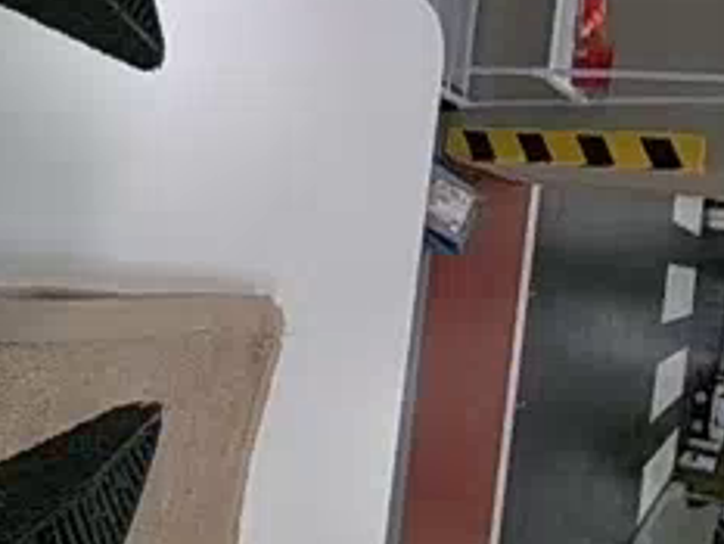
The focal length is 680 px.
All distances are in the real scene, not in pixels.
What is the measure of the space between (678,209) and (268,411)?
21.645 feet

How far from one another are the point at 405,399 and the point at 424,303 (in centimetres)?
31.8

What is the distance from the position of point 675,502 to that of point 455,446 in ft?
19.840

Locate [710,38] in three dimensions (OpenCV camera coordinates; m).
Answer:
(0.936, -0.627, 1.691)

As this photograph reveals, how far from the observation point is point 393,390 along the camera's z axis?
49.7 cm

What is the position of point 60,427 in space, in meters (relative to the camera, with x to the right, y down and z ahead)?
(-0.110, 0.057, 0.262)

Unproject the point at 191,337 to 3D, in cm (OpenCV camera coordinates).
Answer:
(-7.6, 2.9, 31.7)

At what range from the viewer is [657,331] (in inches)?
231.14

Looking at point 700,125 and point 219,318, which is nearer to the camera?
point 219,318

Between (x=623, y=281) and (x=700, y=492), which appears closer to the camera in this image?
(x=623, y=281)

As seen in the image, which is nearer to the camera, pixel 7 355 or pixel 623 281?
pixel 7 355

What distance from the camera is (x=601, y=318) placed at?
13.841 ft

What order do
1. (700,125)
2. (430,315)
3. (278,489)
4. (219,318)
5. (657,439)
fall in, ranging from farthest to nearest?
(657,439)
(430,315)
(700,125)
(278,489)
(219,318)

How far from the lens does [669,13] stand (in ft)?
5.754

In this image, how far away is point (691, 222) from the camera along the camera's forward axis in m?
6.801

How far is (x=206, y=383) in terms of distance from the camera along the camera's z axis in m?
0.329

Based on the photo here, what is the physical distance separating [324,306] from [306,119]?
0.116 m

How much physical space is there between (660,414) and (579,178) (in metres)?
4.982

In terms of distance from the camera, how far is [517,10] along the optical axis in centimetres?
199.2

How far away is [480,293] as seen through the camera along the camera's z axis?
2.611m

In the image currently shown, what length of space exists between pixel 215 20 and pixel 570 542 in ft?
14.603

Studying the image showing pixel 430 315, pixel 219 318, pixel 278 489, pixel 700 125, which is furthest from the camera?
pixel 430 315

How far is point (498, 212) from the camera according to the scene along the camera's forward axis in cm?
265.5
